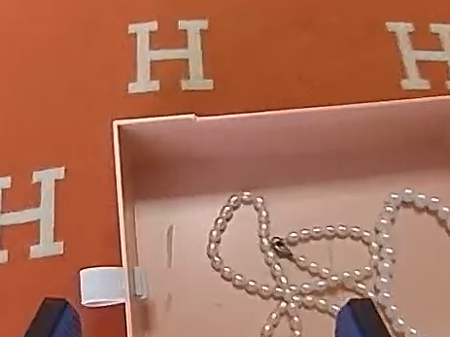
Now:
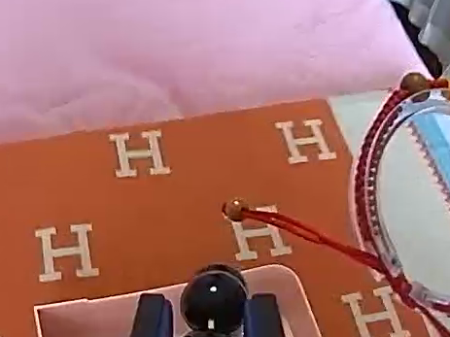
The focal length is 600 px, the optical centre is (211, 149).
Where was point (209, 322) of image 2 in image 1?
moved
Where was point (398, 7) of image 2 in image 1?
out of view
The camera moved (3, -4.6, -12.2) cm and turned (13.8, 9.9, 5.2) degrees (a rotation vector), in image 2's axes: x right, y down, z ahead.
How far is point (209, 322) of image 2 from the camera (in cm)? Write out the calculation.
Same point in image 1: it moved, so can't triangulate
Depth by eye ≈ 12.3 cm
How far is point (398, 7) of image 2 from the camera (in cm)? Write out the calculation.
Same point in image 1: out of view, so can't triangulate
Depth by eye ≈ 168.6 cm
